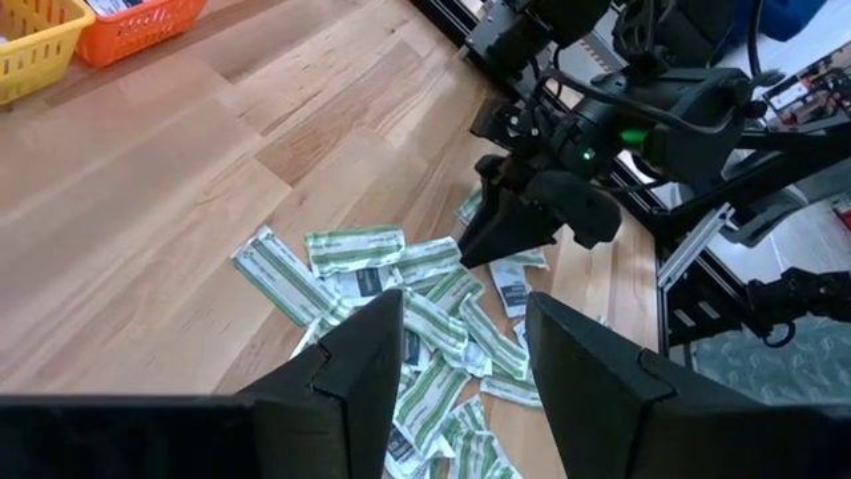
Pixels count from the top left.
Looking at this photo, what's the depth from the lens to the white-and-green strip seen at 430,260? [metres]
approximately 0.380 m

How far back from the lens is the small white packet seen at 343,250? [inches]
approximately 13.2 in

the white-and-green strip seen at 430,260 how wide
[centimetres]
approximately 3.2 cm

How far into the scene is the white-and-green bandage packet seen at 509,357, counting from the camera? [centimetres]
approximately 38.2 cm

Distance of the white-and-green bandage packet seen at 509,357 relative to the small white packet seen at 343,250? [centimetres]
approximately 17.4 cm

